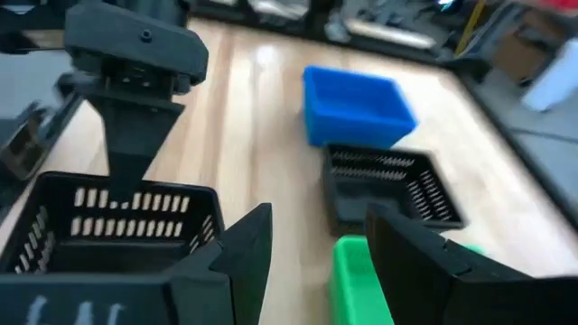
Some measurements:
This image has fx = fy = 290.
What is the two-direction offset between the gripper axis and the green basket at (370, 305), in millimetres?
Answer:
right: 72 millimetres / down: 175 millimetres
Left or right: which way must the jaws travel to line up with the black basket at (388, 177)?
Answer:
right
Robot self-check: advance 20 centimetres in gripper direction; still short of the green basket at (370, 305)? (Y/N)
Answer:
N
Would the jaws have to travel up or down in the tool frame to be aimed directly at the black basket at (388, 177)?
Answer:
down
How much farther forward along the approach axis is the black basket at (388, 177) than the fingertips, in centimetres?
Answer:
approximately 27.0 centimetres
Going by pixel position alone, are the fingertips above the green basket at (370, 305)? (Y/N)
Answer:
Y
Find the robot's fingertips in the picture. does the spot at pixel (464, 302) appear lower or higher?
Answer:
lower
